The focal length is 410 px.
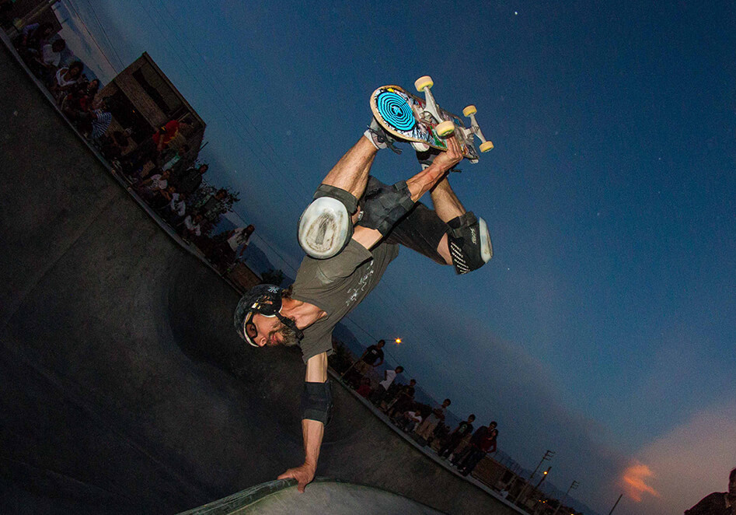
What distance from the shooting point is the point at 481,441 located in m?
10.4

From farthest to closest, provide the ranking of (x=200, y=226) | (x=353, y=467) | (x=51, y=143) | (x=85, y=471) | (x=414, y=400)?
(x=414, y=400) > (x=200, y=226) > (x=353, y=467) > (x=51, y=143) > (x=85, y=471)

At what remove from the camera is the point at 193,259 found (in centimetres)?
670

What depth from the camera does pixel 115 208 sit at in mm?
5652

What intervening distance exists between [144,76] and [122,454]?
55.1 ft

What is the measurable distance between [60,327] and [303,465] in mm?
4015

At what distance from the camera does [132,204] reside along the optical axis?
5.76 meters

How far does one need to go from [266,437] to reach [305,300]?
411cm

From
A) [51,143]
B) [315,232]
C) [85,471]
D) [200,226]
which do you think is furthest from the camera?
[200,226]

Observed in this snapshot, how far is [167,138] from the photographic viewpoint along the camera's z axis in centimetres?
998

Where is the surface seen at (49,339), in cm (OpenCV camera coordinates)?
(-397, 102, 512)

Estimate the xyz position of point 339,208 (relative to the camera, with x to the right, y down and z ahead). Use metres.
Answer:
(-0.17, -0.29, 2.44)

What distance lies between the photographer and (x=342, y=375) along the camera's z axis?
11.3 m

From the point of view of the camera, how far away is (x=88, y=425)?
15.3 feet

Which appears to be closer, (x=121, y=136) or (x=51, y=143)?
(x=51, y=143)

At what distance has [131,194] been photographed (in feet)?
19.1

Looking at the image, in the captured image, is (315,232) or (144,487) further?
(144,487)

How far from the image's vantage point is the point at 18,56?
191 inches

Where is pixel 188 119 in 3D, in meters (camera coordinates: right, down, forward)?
(-8.40, -6.45, 19.22)

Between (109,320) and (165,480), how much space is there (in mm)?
2210

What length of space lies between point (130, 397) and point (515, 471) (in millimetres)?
12911

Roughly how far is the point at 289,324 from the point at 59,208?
4.04 metres

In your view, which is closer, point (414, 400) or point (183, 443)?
point (183, 443)
